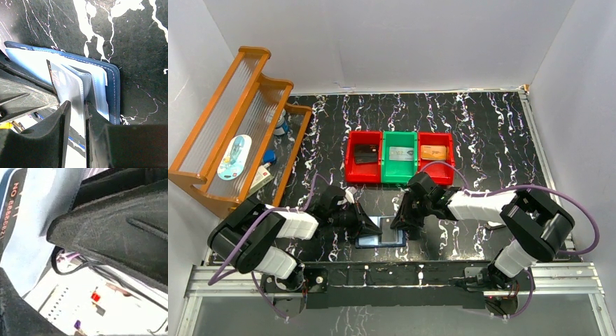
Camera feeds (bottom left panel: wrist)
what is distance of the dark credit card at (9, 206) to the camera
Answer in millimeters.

124 millimeters

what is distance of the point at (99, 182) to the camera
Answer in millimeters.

180 millimeters

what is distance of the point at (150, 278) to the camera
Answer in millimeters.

176 millimeters

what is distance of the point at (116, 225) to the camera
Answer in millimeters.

160 millimeters

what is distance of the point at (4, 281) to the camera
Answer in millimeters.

119 millimeters

